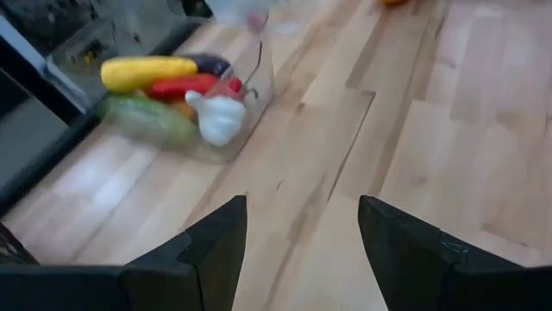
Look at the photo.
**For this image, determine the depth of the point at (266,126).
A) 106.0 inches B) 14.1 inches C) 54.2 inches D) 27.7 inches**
B

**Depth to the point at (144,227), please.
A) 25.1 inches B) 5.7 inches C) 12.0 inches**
C

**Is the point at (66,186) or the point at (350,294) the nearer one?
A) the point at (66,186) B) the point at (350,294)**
B

